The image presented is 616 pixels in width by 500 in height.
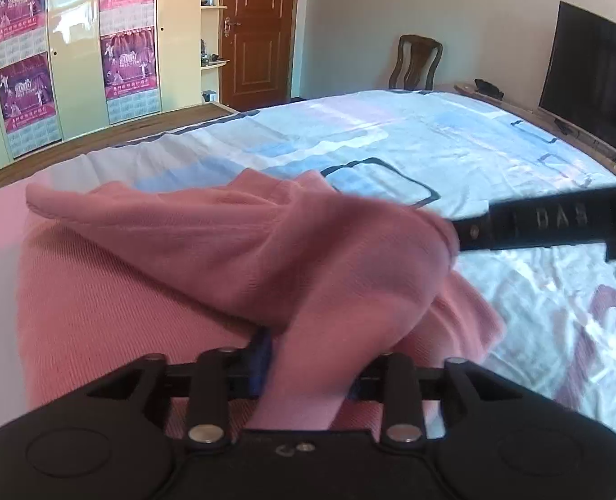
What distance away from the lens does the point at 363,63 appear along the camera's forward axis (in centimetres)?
255.8

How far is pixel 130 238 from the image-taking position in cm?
15.9

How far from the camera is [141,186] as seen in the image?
12.79 inches

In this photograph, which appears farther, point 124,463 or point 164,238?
point 164,238

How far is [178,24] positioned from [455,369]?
8.490ft

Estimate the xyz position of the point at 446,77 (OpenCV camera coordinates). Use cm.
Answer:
(99.8, -125.4, 203.6)

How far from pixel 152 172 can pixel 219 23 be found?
9.325ft

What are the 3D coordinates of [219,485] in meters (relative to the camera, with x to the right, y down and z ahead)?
(-0.015, 0.041, 0.046)

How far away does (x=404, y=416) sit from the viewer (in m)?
0.066

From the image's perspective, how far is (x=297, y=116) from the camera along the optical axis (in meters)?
0.517

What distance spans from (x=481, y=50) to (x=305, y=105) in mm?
1959

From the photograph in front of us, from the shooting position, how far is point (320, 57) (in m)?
2.893

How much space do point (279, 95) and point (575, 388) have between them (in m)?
3.559

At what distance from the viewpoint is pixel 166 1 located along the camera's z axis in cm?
168.0

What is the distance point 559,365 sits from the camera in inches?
7.58

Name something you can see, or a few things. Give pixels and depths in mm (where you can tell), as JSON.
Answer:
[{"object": "dark wooden chair", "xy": [417, 63], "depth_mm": 2151}, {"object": "black flat screen", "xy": [606, 83]}, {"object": "pink knitted garment", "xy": [142, 277]}, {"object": "brown wooden door", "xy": [260, 29], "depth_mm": 2659}]

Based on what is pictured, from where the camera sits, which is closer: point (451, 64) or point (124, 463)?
point (124, 463)

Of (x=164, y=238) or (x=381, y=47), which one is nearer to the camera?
(x=164, y=238)
